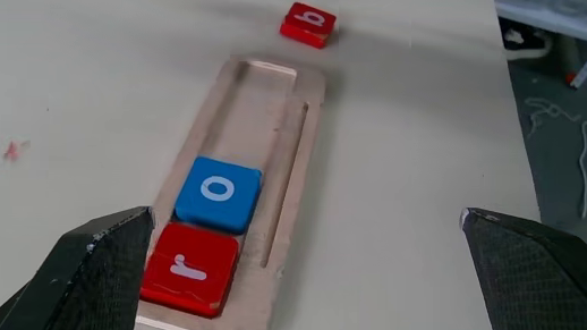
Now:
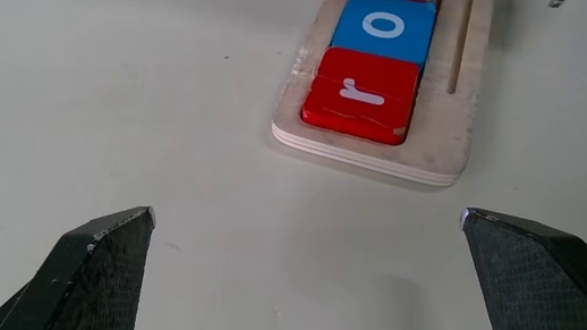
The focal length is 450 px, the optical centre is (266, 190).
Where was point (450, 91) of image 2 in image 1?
[262, 264]
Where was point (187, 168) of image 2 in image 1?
out of view
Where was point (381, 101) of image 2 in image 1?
[203, 276]
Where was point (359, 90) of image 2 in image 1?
[187, 266]
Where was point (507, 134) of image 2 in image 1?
[306, 299]
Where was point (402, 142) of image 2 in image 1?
[218, 315]
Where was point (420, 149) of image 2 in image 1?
[233, 321]
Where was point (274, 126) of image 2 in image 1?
hidden
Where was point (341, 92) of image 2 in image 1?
[172, 268]
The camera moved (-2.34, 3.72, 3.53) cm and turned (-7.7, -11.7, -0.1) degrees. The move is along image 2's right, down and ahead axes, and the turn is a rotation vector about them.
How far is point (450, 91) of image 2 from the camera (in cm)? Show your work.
In image 1: (262, 264)
Lens distortion: small
Corrected for the turn = (262, 264) rotated by (7.7, 11.7, 0.1) degrees = (355, 204)
Disparity in y = 204 - 91 = 113 px
Pixels from centre = 204 - 190 = 14 px
Depth = (focal length * move down - pixels from centre * move ahead) / disparity = (450 * 3.72 - 14 * 3.53) / 113 = (1674 - 49.42) / 113 = 1624.58 / 113 = 14.4 cm
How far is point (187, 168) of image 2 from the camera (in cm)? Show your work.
In image 1: out of view, so can't triangulate
Depth ≈ 13.5 cm
